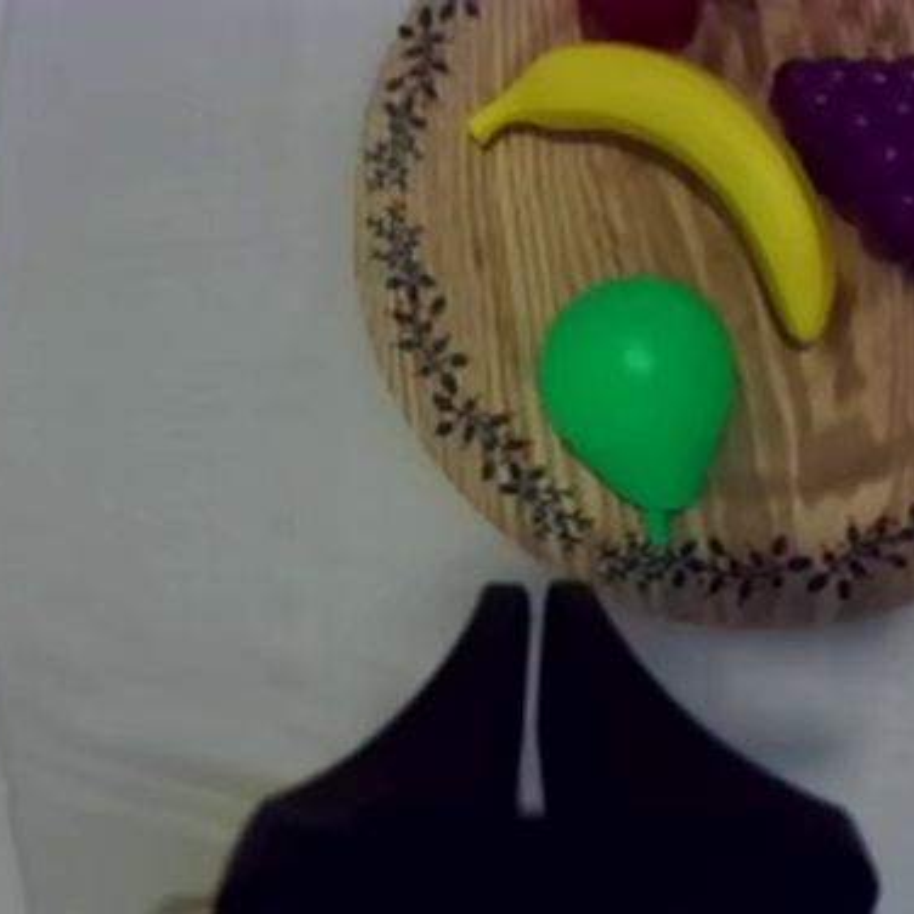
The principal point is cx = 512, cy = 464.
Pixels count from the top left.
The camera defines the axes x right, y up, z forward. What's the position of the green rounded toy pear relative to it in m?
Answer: 0.041, 0.029, 0.306
